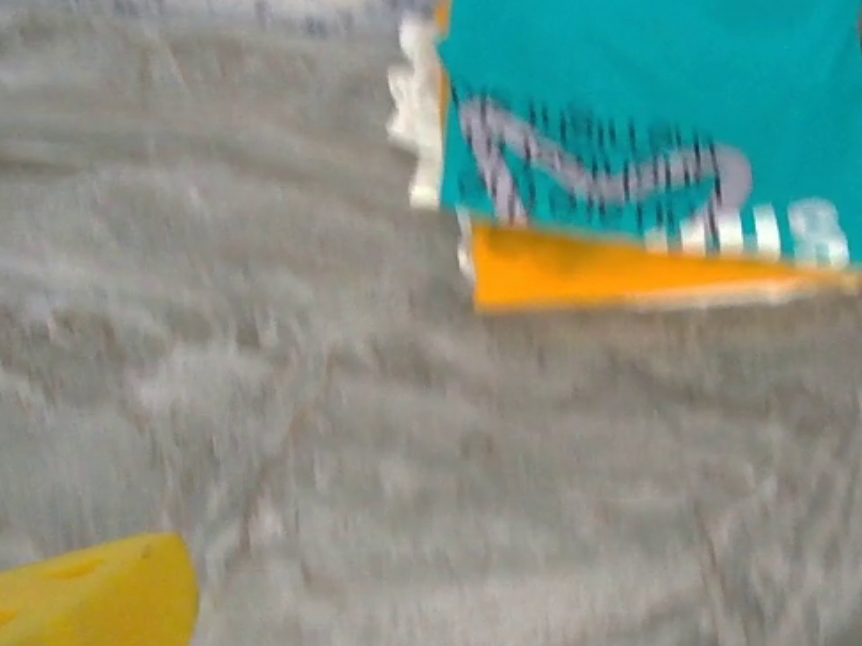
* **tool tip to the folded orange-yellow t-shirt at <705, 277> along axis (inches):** 9
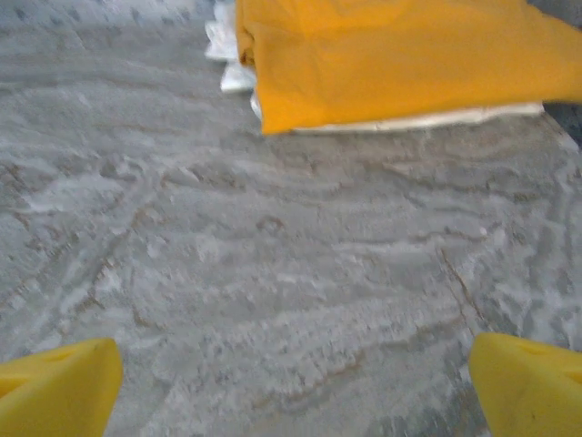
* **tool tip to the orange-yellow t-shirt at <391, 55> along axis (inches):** 8
